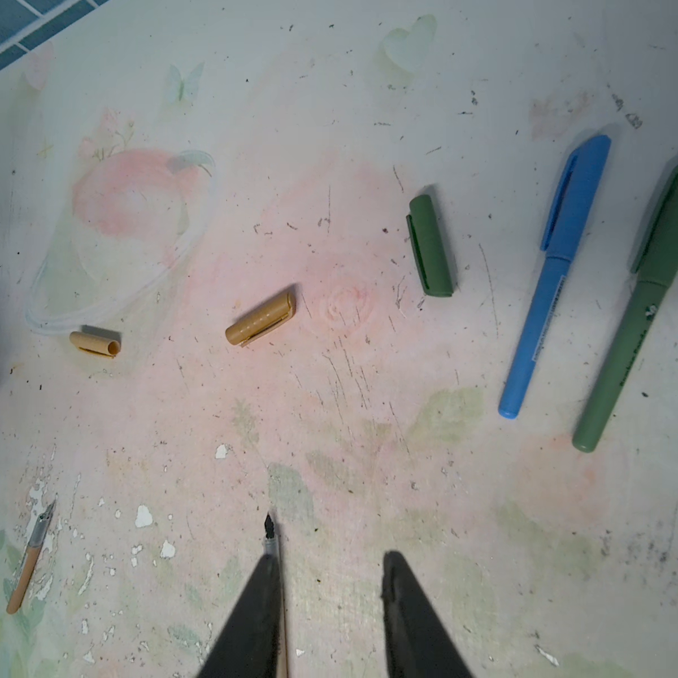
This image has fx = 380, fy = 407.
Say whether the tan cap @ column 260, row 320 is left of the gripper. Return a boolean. true
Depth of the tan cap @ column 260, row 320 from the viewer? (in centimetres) The tan cap @ column 260, row 320 sits about 27 cm away.
